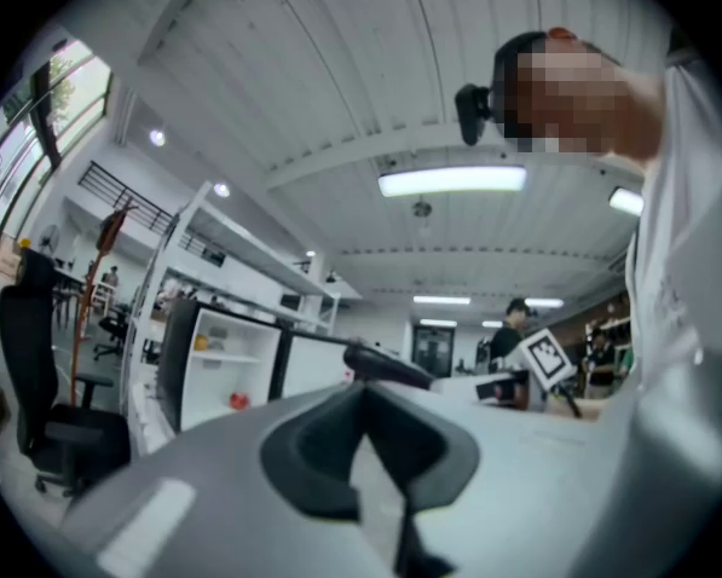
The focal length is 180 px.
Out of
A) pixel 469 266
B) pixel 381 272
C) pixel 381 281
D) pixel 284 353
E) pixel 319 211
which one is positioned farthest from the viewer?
pixel 381 281

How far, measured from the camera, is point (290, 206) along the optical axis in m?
2.230

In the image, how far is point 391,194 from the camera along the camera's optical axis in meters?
1.479

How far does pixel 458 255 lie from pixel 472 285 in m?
1.425

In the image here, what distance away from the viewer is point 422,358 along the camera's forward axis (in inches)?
238.66

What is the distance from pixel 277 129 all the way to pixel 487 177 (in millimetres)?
1859

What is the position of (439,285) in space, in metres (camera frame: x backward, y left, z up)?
(-4.041, -1.832, 0.073)

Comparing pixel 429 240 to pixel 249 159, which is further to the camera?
pixel 429 240

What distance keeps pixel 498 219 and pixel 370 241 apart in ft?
6.115

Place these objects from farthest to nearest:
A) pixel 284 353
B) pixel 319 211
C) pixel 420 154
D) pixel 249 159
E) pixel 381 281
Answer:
pixel 381 281
pixel 319 211
pixel 249 159
pixel 420 154
pixel 284 353

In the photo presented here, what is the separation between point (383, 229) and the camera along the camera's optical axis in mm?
2548

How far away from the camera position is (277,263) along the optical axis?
1611 mm

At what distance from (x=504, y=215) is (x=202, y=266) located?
7369 mm

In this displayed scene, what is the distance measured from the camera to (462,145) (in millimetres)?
1194

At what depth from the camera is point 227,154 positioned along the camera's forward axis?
136.3 centimetres

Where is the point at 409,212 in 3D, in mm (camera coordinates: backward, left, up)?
(-2135, -601, 962)

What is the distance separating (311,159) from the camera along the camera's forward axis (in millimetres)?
1521

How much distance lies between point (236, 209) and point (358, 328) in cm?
521.8

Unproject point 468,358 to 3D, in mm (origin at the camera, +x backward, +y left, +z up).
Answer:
(-5569, -3756, -2428)

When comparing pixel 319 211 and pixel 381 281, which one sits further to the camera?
pixel 381 281

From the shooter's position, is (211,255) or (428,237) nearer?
(428,237)

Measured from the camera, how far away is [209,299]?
4013 millimetres

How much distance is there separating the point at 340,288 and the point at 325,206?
11.290 ft
